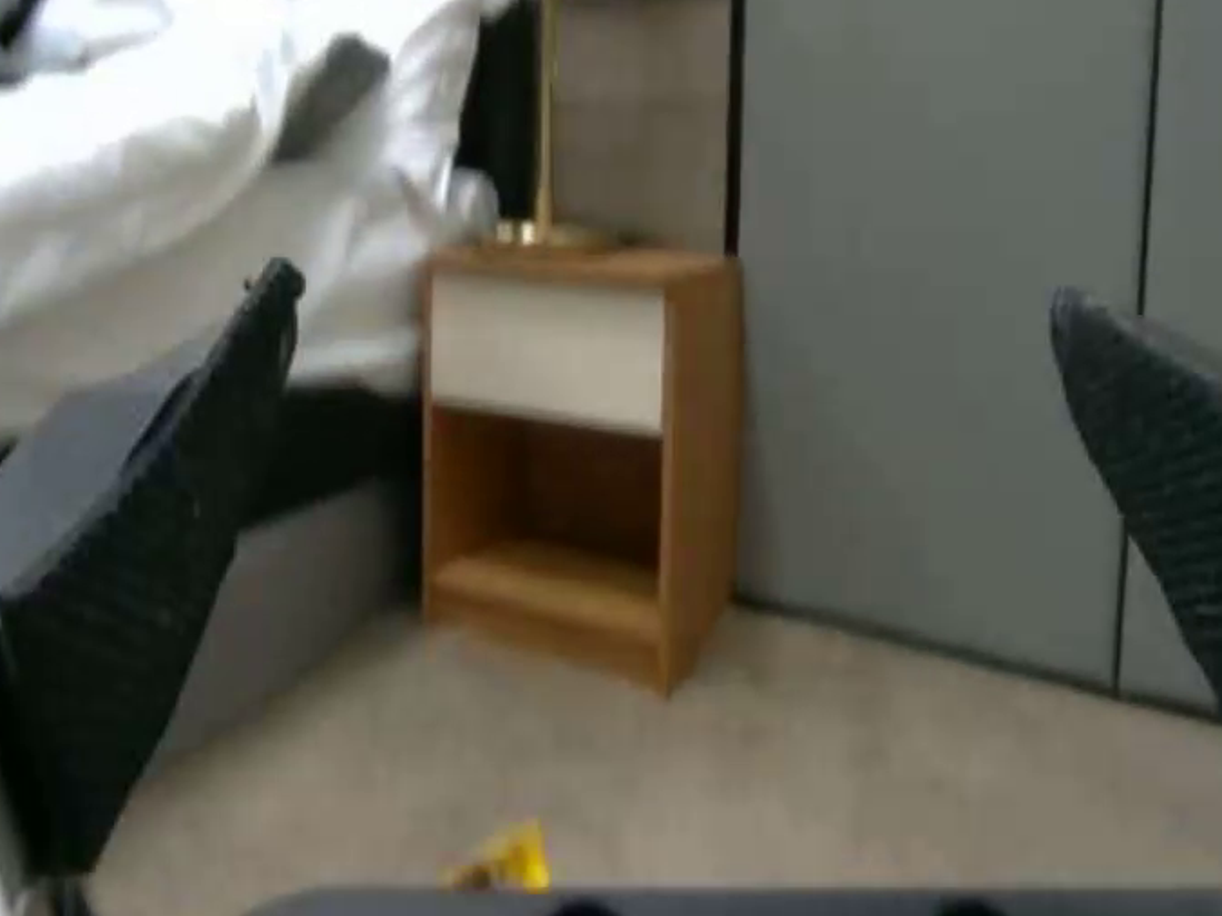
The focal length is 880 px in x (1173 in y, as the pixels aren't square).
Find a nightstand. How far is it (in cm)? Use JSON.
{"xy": [585, 458], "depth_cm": 145.3}
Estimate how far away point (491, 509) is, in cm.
141.3
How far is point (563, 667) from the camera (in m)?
1.203
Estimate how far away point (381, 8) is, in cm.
136.5
